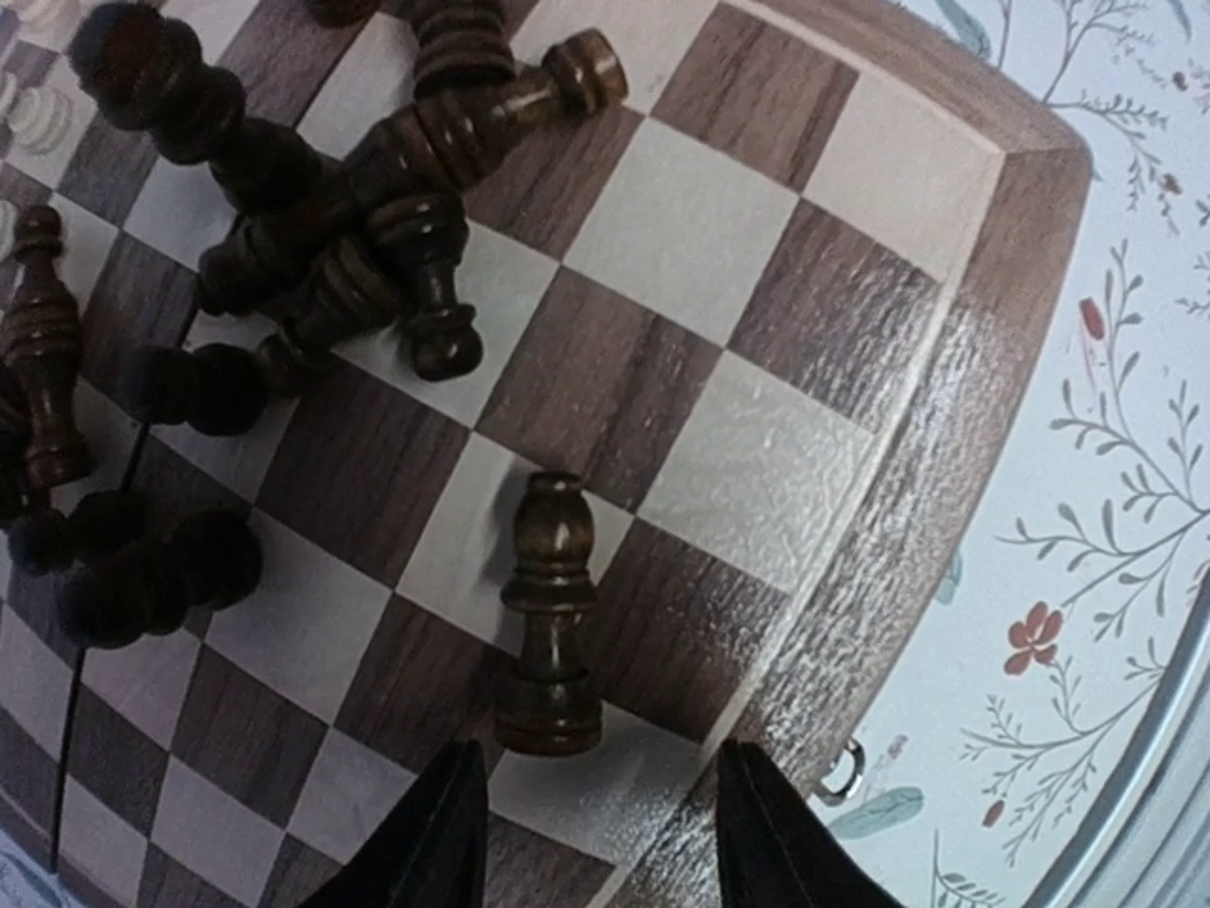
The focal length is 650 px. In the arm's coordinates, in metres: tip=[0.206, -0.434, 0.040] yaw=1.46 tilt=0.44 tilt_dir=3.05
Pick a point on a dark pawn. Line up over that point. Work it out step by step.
Dark pawn: pixel (549, 710)
Going straight down, the gripper lands at: (602, 743)
Offset right in the picture ≈ -0.007 m
Offset up in the picture ≈ 0.012 m
Picture right, in the arm's axes = (cos(yaw), sin(yaw)) = (cos(1.46), sin(1.46)) = (0.111, 0.994)
Picture up, in the arm's axes = (-sin(yaw), cos(yaw)) = (-0.994, 0.111)
Move = offset right × picture right + offset up × picture up = -0.007 × (0.111, 0.994) + 0.012 × (-0.994, 0.111) = (-0.013, -0.006) m
Goal = tip + move = (0.206, -0.434) + (-0.013, -0.006) = (0.193, -0.440) m
Length of the move = √((-0.013)² + (-0.006)²) = 0.014 m
Lined up before moving (within 0.02 m)? 0.014 < 0.02, so yes
